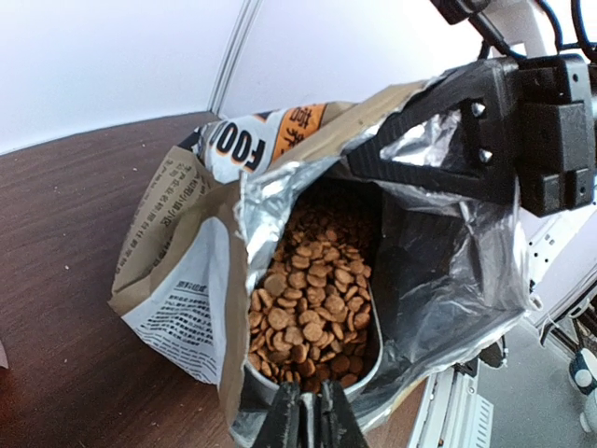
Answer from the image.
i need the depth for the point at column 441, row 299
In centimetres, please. 15.7
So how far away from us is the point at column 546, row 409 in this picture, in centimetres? 39.5
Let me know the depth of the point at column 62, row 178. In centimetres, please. 36.6
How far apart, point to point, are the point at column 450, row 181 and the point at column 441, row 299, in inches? 2.6
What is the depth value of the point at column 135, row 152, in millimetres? 488
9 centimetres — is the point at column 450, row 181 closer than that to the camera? No
